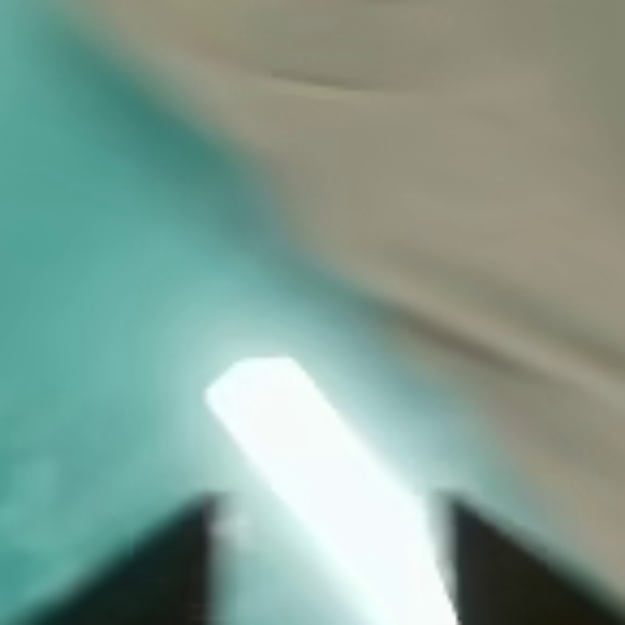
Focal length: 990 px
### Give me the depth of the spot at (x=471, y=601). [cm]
~14.7cm.

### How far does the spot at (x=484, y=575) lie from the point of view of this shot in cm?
~14.0cm.

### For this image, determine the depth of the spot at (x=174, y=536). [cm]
~14.1cm.

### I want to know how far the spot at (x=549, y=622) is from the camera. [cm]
~11.9cm.

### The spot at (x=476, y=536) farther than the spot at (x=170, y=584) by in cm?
~2.5cm.

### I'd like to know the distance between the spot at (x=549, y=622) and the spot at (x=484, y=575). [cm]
~2.2cm.

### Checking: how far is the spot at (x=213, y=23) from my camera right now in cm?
~38.4cm.

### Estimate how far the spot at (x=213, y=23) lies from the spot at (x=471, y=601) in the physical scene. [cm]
~28.9cm.

